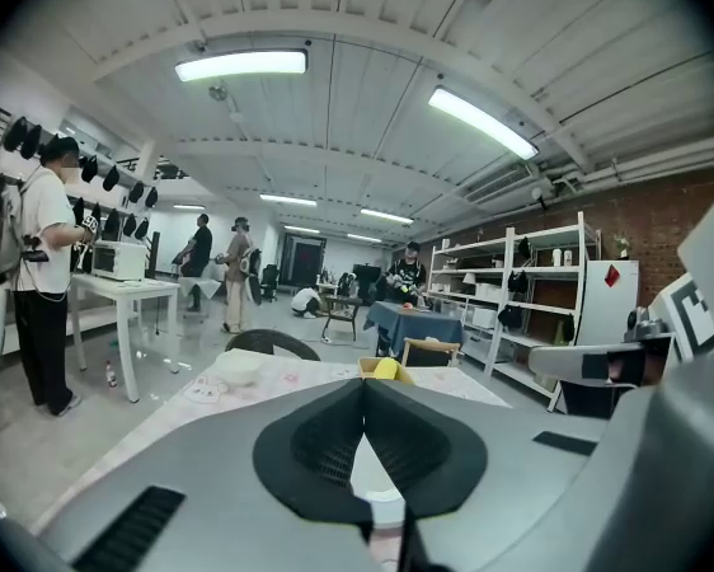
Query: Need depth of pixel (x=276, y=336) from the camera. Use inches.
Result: 39 inches.
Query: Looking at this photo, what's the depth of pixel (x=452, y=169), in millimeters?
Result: 2947 millimeters.
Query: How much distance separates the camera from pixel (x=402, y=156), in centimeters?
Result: 292 centimeters.
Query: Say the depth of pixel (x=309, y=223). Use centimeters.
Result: 558 centimeters.
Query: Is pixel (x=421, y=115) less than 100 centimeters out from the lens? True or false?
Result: False.
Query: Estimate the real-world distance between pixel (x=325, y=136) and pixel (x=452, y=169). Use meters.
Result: 2.26 meters.
